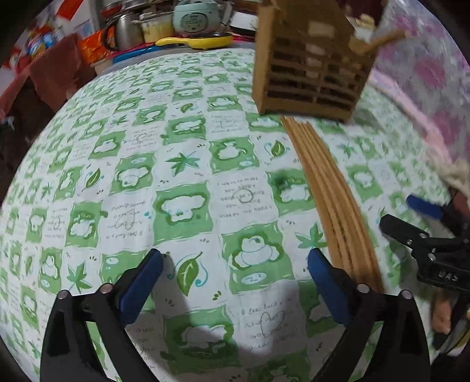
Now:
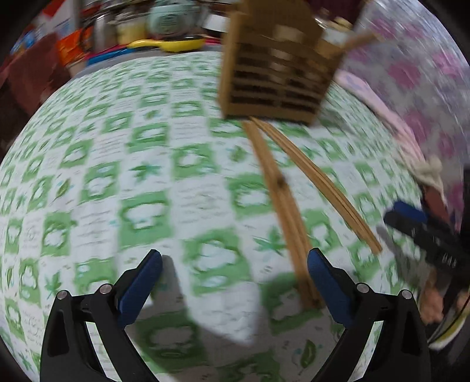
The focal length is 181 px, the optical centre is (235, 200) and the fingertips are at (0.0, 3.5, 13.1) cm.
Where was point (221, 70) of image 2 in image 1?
[254, 66]
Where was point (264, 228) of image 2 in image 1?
[307, 225]
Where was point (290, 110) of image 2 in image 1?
[327, 106]
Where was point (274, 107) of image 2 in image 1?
[311, 103]
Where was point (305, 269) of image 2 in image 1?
[345, 268]
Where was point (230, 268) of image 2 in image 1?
[271, 265]
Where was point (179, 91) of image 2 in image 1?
[213, 86]
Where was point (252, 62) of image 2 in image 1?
[287, 56]
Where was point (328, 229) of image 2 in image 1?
[367, 228]
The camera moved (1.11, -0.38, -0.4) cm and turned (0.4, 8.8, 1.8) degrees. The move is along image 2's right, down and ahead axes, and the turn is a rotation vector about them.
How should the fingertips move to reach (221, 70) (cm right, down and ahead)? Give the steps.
Same point in image 1: (254, 66)
Lens distortion: too large to triangulate
Estimated depth ≈ 18.7 cm
Right of the camera ≈ -1.8 cm
Down from the camera ≈ -16.5 cm
From the fingertips = (right, down, depth) - fingertips = (-1.8, -16.5, 18.7) - (0.0, 3.5, 13.1) = (-1.8, -20.0, 5.6) cm
Is that point where the fingertips would close? no
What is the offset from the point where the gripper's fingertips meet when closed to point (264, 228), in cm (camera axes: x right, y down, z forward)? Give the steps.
Same point in image 1: (307, 225)
Lens distortion: too large to triangulate
Estimated depth ≈ 14.1 cm
Right of the camera = (x - centre x) × depth / focal length = (264 - 235) × 14.1 / 181 = 2.3 cm
Down from the camera = (y - centre y) × depth / focal length = (228 - 200) × 14.1 / 181 = 2.2 cm
From the fingertips = (right, down, depth) - fingertips = (2.3, 2.2, 14.1) - (0.0, 3.5, 13.1) = (2.3, -1.3, 1.0) cm
Is that point where the fingertips would close? maybe
